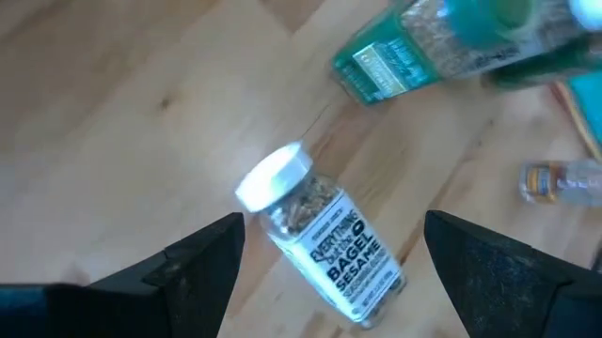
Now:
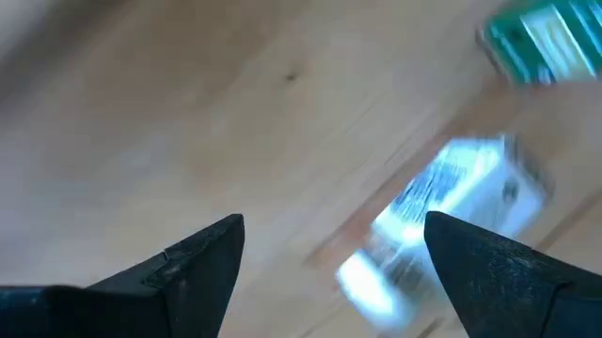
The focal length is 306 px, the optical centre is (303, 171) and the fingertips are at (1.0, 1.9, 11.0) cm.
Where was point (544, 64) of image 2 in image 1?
[377, 89]
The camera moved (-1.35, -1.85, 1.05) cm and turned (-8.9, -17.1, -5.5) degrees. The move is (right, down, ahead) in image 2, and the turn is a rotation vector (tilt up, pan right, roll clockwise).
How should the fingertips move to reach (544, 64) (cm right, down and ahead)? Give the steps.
In image 1: (377, 89)
Lens distortion: small
Without the rotation = (377, 89) rotated by (8.9, 17.1, 5.5) degrees = (505, 33)
Shift in x = 505 − 544 = -39 px
Pixels from centre = 505 − 303 = 202 px
Depth = (focal length × move right − pixels from centre × move ahead) / shift = (306 × (-1.35) − 202 × 1.05) / (-39) = (-413.1 − 212.1) / (-39) = -625.2 / (-39) = 16.0 cm
Right of the camera ≈ 12.8 cm
Down from the camera ≈ -5.7 cm
Offset = (right, down, depth) − fingertips = (12.8, -5.7, 16.0) − (1.0, 1.9, 11.0) = (11.8, -7.6, 5.0) cm
Would the fingertips close on that exact spot? no
